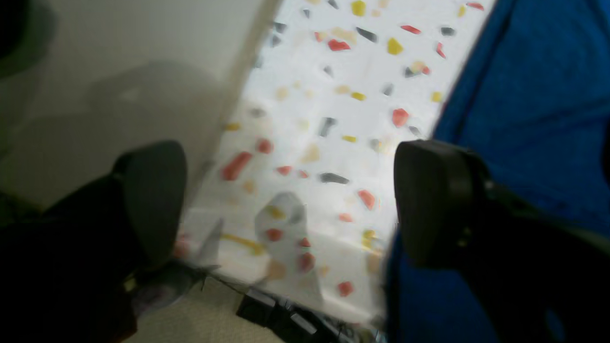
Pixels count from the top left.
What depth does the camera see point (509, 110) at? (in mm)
211 millimetres.
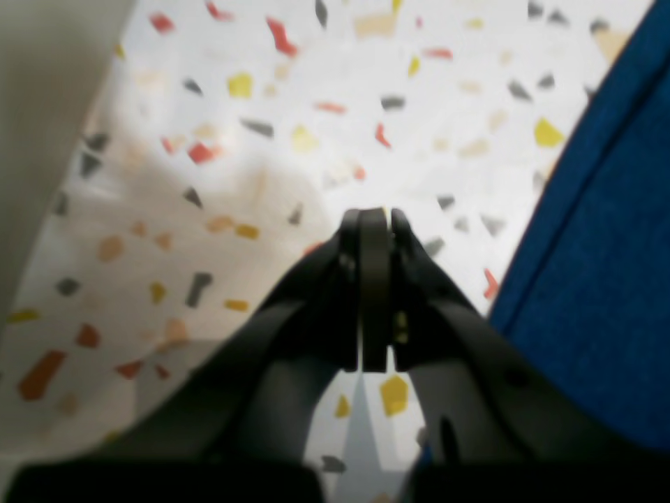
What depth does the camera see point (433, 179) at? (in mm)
152 millimetres.
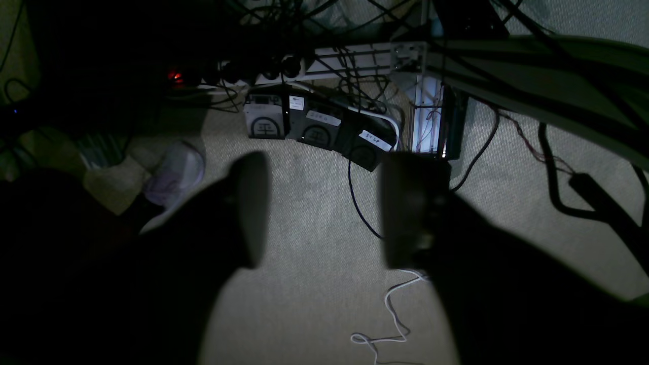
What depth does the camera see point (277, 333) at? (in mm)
752 millimetres.
